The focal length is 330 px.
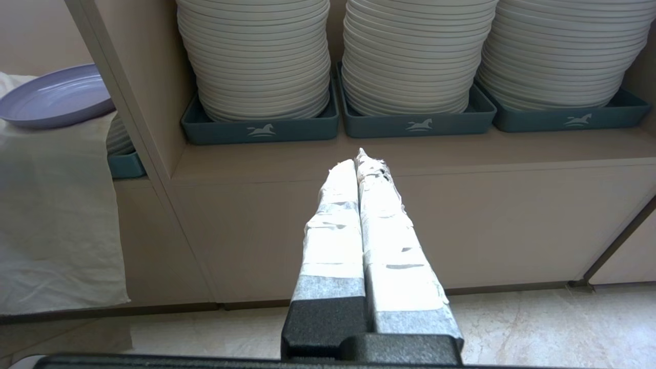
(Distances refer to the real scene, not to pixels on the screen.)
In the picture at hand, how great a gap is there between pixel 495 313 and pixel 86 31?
88.9 cm

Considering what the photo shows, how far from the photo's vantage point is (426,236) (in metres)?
0.606

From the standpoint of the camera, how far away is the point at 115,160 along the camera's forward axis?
464 mm

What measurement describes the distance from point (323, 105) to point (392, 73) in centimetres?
14.0

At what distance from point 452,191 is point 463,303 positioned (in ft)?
1.209

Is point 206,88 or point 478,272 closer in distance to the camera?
point 206,88

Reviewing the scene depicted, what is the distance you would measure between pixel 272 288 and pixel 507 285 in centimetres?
53.8

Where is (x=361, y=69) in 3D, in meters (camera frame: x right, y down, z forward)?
(0.055, -0.195, 0.537)

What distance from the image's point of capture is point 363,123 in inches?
21.10

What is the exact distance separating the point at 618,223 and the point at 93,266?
0.965m

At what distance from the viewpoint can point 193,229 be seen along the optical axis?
0.559 meters

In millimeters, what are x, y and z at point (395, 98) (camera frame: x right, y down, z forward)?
(108, -145, 527)

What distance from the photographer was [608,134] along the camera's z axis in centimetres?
55.1

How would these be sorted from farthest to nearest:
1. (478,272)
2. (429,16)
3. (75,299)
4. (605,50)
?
1. (478,272)
2. (75,299)
3. (605,50)
4. (429,16)

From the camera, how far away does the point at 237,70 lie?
48.4cm

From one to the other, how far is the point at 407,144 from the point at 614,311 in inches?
26.72

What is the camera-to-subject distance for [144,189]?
497 mm

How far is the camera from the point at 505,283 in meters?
0.734

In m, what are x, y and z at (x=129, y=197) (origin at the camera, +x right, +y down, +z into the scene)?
(-0.307, 0.014, 0.503)

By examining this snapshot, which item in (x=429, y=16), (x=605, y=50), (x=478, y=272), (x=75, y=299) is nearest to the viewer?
(x=429, y=16)

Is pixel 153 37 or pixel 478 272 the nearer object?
pixel 153 37

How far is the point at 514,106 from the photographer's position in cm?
56.8

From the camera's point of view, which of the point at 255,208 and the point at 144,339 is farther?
the point at 144,339
